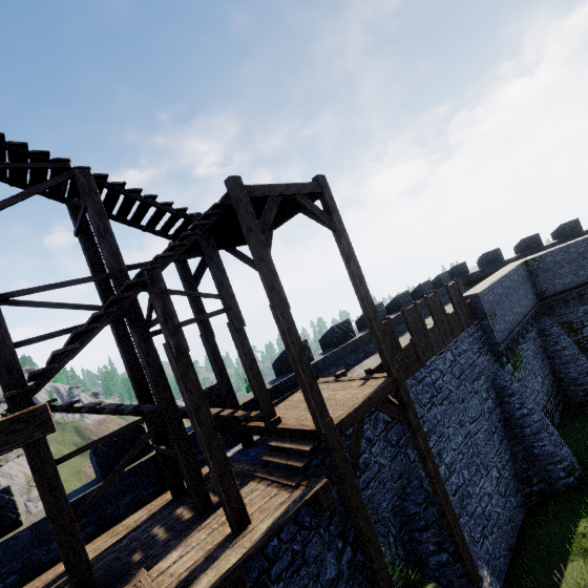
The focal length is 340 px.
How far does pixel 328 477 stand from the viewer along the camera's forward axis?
27.0 feet

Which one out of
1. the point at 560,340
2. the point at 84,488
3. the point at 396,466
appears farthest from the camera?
the point at 560,340

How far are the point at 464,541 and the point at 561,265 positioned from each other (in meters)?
18.8

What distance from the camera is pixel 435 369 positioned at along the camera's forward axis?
12774mm

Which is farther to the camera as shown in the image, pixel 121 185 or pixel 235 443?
pixel 235 443

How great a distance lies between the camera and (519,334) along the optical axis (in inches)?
710

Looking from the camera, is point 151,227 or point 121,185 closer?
point 121,185

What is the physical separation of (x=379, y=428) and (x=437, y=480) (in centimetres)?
193

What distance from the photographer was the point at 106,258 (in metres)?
7.43

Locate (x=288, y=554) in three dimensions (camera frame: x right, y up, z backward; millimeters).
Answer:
(-110, -4880, -6264)

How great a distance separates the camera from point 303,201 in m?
8.92

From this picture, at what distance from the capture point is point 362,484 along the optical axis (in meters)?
9.13

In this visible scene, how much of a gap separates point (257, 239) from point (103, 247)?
11.2 feet

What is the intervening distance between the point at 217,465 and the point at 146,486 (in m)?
4.38

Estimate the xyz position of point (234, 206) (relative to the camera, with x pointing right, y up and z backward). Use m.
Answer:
(-1.34, 1.97, -7.58)

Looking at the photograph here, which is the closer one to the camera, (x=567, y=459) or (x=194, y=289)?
(x=194, y=289)

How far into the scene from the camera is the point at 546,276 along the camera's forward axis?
21.0 meters

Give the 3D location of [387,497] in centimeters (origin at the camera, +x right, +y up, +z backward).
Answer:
(268, -580, -958)

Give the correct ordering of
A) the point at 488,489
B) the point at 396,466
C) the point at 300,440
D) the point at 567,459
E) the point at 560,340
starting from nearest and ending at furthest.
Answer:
the point at 300,440 → the point at 396,466 → the point at 488,489 → the point at 567,459 → the point at 560,340

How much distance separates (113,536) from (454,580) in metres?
8.94

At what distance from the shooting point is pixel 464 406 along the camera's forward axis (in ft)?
43.9

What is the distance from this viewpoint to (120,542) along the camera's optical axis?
7.37 metres

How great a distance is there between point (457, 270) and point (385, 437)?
1877cm
